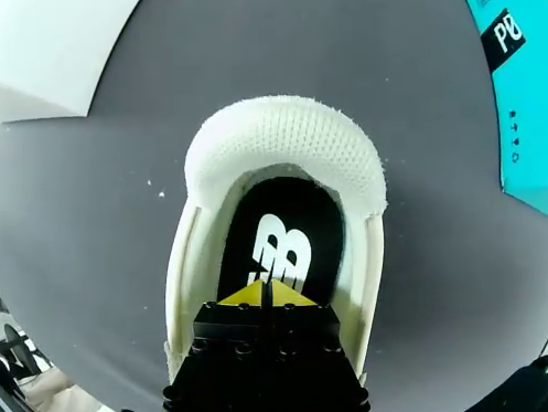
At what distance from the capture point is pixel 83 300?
6.64 inches

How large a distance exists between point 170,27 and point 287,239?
0.707 feet

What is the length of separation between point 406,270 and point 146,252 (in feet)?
0.651

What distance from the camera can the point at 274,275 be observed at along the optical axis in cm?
11.3

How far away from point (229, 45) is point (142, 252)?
179 millimetres

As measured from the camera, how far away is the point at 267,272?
113 millimetres

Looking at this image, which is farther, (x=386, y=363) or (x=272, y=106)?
(x=386, y=363)

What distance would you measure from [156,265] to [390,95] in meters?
0.222

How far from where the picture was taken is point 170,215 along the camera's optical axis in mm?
159

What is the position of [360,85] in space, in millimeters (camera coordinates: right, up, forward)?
(64, 88, 148)

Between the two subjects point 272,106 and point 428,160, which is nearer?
point 272,106

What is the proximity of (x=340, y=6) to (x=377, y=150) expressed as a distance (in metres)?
0.141

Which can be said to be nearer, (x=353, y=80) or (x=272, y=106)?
(x=272, y=106)

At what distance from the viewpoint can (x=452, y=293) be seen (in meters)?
0.146

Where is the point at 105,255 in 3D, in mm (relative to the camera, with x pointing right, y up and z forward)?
(-148, -46, 164)

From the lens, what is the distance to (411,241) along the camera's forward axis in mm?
148

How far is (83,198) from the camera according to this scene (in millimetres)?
165

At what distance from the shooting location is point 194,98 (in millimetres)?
156

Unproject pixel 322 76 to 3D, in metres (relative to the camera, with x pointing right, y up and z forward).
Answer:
(0.036, 0.094, 0.150)

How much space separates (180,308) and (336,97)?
15.8 cm

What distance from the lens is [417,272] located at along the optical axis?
0.148 metres
